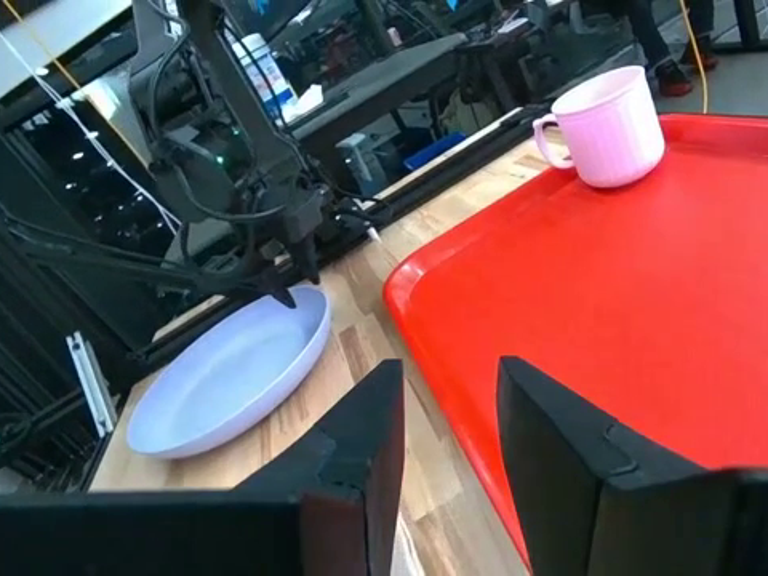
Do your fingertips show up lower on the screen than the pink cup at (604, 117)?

Yes.

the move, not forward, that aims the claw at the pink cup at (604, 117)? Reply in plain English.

Approximately 17.5 cm right and 3.7 cm up.

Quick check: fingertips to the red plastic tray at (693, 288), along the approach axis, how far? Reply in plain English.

Something like 22.9 cm.

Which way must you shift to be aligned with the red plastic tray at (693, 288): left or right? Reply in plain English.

I'd say right.

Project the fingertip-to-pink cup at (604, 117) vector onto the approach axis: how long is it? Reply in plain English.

Estimated 39.6 cm.

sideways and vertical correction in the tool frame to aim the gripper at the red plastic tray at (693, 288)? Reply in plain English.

Move the gripper 18.8 cm right and 6.6 cm down.

